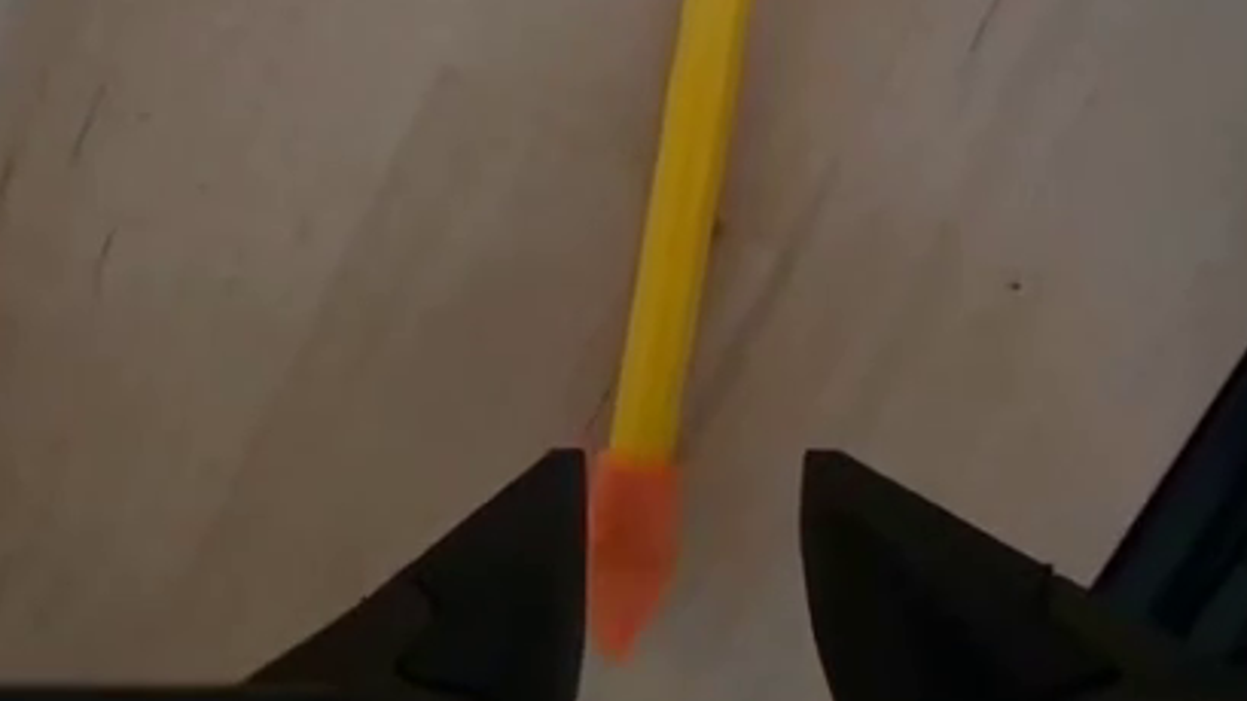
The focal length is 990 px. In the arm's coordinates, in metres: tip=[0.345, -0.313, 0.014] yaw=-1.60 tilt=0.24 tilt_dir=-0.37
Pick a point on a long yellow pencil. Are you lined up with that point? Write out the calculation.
Long yellow pencil: at (632, 476)
Going straight down, the gripper lands at: (685, 462)
Error right in the image: about -0.007 m
Error up in the image: about -0.001 m
Image right, in the arm's axes = (cos(yaw), sin(yaw)) = (cos(-1.60), sin(-1.60)) = (-0.029, -1.000)
Image up, in the arm's axes = (-sin(yaw), cos(yaw)) = (1.000, -0.029)
Move = error right * image right + error up * image up = -0.007 * (-0.029, -1.000) + (-0.001) * (1.000, -0.029) = (-0.001, 0.007) m
Target = tip + move = (0.345, -0.313) + (-0.001, 0.007) = (0.344, -0.306) m
Distance to move = sqrt((-0.001)^2 + 0.007^2) = 0.007 m
Lined up (within 0.02 m)? 0.007 < 0.02, so yes
